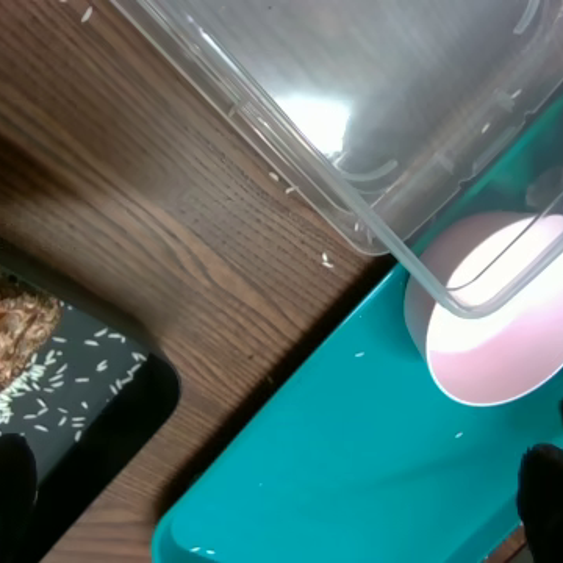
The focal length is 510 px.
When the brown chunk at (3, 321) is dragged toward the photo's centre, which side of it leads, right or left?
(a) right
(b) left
(a) right
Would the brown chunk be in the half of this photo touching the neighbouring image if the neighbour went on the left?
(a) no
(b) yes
(b) yes
